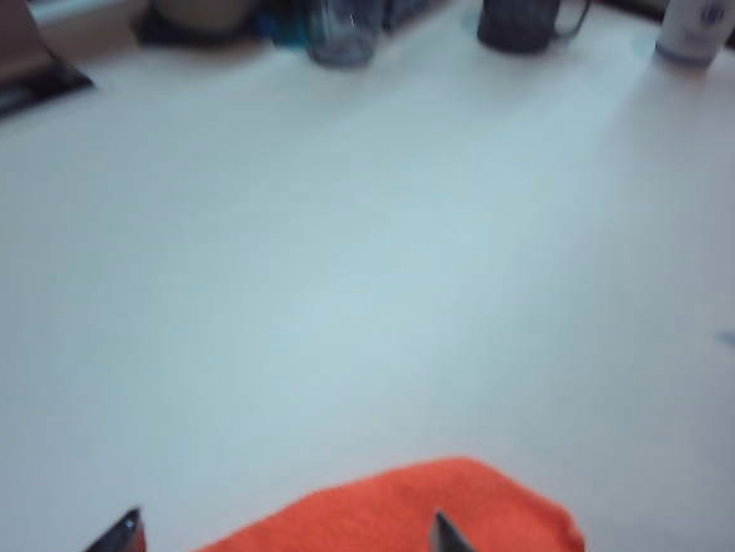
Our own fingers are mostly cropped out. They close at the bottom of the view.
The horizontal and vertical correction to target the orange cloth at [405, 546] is 0.035 m right and 0.126 m down.
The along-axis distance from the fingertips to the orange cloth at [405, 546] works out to 0.098 m.
